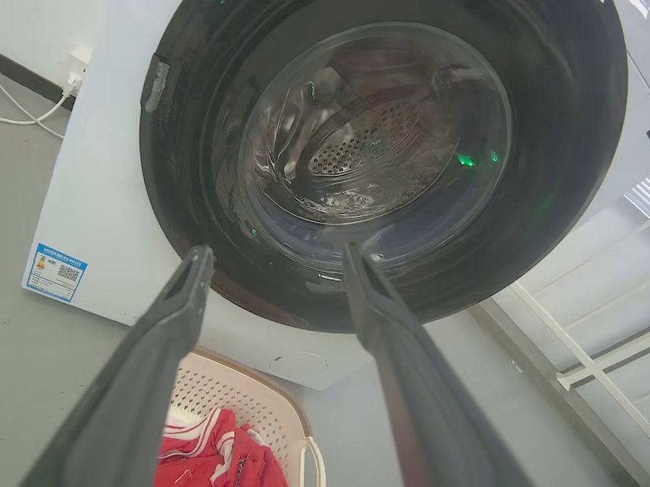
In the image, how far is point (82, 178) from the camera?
354 millimetres

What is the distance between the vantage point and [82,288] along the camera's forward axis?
0.473 meters

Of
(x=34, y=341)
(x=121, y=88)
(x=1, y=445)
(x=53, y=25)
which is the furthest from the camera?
(x=53, y=25)

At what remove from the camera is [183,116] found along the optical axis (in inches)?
11.70

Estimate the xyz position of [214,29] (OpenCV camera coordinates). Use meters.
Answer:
(-0.091, -0.179, 0.258)

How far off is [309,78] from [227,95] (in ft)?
0.302

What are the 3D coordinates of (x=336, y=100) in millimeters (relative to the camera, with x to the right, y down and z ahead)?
(13, -163, 375)

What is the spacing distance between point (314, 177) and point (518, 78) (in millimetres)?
242

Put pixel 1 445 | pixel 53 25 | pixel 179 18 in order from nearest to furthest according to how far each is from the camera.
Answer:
pixel 179 18, pixel 1 445, pixel 53 25

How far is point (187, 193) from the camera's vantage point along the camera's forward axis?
351mm

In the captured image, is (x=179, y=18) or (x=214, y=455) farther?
(x=214, y=455)

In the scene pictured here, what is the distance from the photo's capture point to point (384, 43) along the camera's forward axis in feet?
1.050

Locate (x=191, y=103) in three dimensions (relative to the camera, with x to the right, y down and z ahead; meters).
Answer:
(-0.124, -0.131, 0.291)

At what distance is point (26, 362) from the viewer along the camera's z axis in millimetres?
434

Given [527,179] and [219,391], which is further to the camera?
[219,391]

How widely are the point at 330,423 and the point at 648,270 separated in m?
1.214

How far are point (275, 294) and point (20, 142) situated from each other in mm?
737

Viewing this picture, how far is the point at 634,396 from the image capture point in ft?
3.998

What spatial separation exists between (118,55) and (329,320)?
0.416 meters

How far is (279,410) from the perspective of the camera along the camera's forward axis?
0.534 meters

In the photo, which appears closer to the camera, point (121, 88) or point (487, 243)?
point (121, 88)

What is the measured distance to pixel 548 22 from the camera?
286mm

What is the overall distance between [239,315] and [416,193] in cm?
33.8
